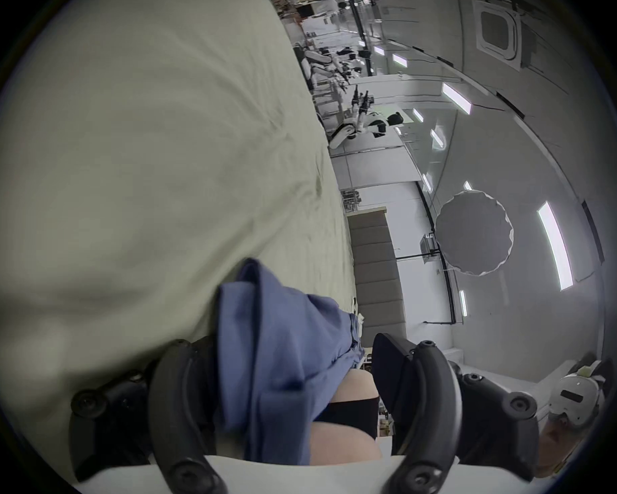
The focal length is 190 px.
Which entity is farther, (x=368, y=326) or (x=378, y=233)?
(x=378, y=233)

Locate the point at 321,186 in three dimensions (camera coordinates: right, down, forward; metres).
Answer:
(0.034, -0.160, 0.488)

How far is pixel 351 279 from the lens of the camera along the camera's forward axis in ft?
3.680

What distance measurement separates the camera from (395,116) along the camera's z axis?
2200 millimetres

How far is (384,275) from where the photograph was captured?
1353mm

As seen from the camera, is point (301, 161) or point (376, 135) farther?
point (376, 135)

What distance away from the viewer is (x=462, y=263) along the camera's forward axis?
138.2cm

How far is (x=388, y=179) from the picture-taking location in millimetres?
2935

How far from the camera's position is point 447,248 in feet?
5.005

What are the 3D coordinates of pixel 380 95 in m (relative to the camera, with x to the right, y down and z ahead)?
(2.247, -4.723, 4.438)

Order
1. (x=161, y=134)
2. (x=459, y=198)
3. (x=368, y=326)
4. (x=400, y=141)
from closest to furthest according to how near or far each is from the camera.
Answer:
(x=161, y=134)
(x=368, y=326)
(x=459, y=198)
(x=400, y=141)

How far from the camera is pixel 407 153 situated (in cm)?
309.5

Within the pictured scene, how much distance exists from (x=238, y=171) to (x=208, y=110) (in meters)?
0.051

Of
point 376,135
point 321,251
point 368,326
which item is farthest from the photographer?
point 376,135

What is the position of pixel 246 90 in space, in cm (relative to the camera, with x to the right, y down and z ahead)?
(-6.2, -15.9, 14.4)

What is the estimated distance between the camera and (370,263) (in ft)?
4.691

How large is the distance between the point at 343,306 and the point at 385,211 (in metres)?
1.256

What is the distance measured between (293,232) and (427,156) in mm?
10462

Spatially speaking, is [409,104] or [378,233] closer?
[378,233]

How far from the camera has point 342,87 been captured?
11.728ft

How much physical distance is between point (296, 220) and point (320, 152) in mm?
499

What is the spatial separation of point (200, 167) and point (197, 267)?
0.181 ft

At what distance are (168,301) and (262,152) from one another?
15.8cm
